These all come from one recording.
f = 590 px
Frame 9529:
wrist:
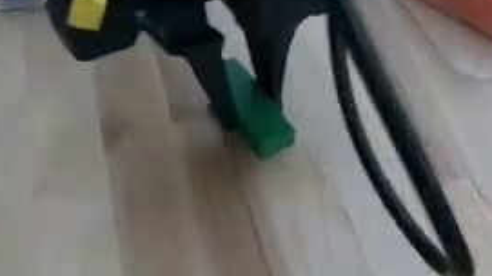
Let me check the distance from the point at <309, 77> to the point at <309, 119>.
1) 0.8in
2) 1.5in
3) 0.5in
2
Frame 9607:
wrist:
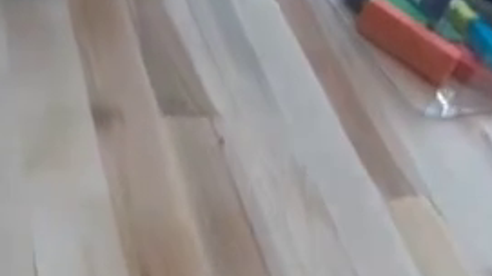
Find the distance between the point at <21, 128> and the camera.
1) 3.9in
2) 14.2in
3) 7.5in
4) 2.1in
2
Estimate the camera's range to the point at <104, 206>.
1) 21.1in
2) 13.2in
2
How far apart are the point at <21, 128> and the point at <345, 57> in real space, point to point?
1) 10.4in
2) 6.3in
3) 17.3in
1
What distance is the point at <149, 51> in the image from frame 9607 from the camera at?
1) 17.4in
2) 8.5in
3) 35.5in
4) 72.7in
1
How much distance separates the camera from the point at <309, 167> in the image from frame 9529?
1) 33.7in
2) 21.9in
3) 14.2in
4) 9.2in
3
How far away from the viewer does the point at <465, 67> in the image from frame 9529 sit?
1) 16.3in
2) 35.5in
1
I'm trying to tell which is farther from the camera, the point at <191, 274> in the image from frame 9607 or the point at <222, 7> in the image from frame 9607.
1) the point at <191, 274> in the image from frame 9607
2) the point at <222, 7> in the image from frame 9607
2
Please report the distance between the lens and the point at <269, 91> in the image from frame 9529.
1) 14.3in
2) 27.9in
1
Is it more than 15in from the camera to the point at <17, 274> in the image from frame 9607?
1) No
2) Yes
1
